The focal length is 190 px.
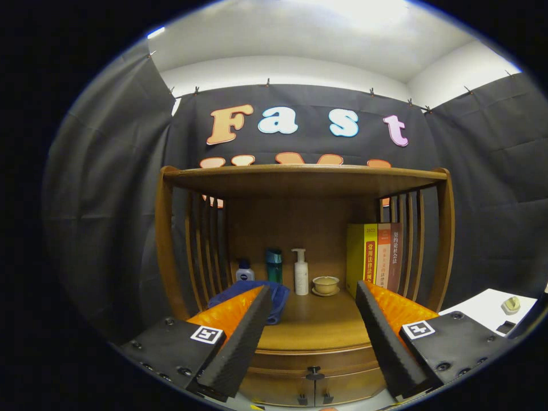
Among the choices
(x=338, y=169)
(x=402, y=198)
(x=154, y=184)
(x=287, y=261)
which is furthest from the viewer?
(x=154, y=184)

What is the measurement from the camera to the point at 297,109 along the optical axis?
113.1 cm

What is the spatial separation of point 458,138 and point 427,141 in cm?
29.1

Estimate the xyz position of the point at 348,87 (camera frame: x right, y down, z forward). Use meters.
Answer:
(0.574, -1.212, 1.226)

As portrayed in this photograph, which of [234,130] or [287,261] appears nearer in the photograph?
[287,261]

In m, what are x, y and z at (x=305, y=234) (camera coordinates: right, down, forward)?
(0.109, 0.118, 0.638)

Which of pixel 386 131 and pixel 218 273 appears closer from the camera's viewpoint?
pixel 218 273

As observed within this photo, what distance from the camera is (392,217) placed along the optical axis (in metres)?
0.496

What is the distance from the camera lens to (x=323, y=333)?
321mm

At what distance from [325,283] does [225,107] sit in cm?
138.1

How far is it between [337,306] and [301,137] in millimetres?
1044

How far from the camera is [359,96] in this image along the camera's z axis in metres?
1.141

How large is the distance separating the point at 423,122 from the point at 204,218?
177.7cm

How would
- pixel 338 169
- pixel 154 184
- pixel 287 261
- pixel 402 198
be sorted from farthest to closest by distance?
pixel 154 184 > pixel 287 261 > pixel 402 198 > pixel 338 169

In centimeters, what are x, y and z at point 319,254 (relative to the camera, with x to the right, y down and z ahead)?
(15.7, 20.0, 62.1)

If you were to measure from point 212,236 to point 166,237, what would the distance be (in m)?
0.230

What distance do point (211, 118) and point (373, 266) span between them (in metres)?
1.367

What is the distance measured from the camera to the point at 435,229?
841mm

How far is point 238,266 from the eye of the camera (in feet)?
2.005

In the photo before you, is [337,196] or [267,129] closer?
[337,196]

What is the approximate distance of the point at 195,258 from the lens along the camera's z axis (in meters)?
0.445

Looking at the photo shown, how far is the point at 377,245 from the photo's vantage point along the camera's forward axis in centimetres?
43.8

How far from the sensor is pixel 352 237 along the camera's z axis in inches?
21.45
